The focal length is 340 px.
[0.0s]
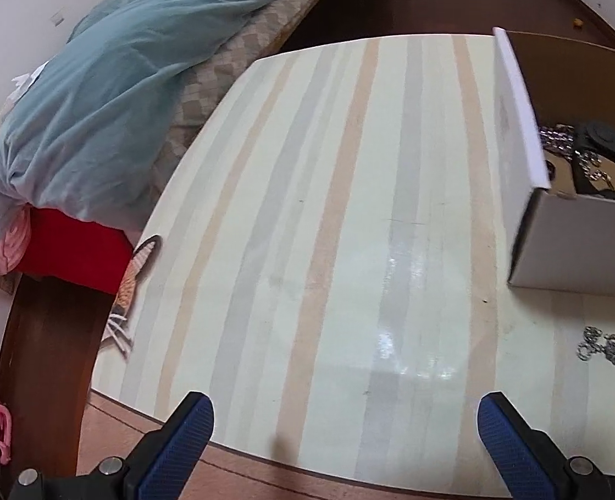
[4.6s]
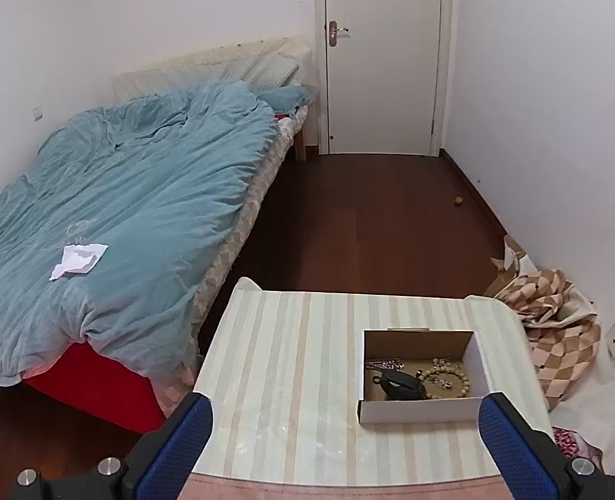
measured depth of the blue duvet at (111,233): 586 millimetres
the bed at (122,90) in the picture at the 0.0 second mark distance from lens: 276 millimetres
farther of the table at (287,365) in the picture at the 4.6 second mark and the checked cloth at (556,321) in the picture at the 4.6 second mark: the checked cloth
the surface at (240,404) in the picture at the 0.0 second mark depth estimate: 155 millimetres
